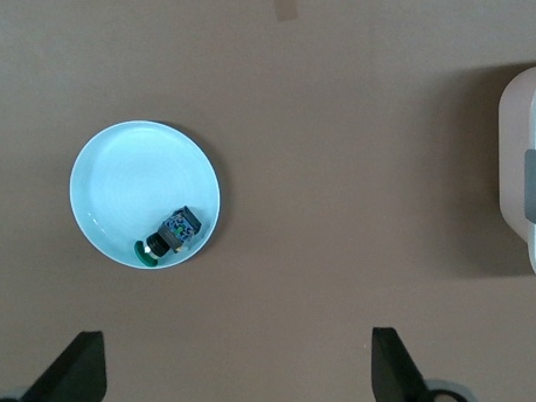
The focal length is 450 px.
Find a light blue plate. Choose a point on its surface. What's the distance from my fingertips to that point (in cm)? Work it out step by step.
Where the fingertips would meet: at (241, 337), depth ≈ 16.4 cm
Light blue plate: at (140, 170), depth ≈ 55.9 cm
Forward = object depth − fingertip depth = 55.9 − 16.4 = 39.5 cm
Right of the fingertips ≈ -14.9 cm
Down from the fingertips ≈ -5.8 cm
Total distance = √(forward² + right² + down²) = √(39.5² + (-14.9)² + (-5.8)²) = 42.6 cm
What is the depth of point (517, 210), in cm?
43.8
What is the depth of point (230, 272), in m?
0.578
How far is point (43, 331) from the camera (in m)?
0.613
